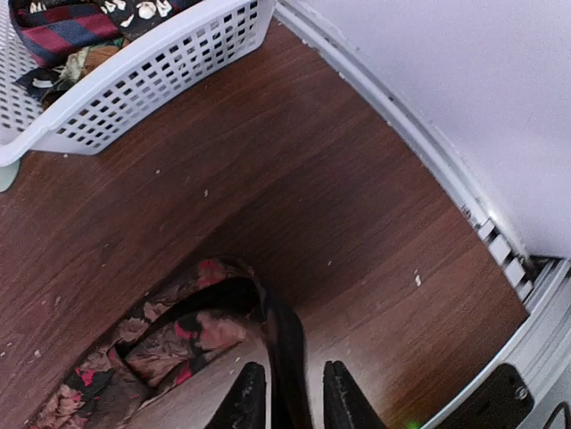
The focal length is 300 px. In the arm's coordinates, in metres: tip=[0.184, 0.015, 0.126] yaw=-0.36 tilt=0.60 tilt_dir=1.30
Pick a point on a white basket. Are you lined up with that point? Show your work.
White basket: at (215, 31)
Going straight down, the gripper lands at: (304, 320)
Error right in the picture ≈ -0.052 m
Error up in the picture ≈ 0.191 m
Picture right, in the arm's axes = (cos(yaw), sin(yaw)) = (cos(-0.36), sin(-0.36)) = (0.936, -0.352)
Picture up, in the arm's axes = (-sin(yaw), cos(yaw)) = (0.352, 0.936)
Move = error right · picture right + error up · picture up = -0.052 · (0.936, -0.352) + 0.191 · (0.352, 0.936) = (0.019, 0.197) m
New position = tip + move = (0.184, 0.015) + (0.019, 0.197) = (0.203, 0.212) m
Length of the move = √(0.019² + 0.197²) = 0.198 m
Lined up (within 0.02 m)? 0.198 ≥ 0.02, so no
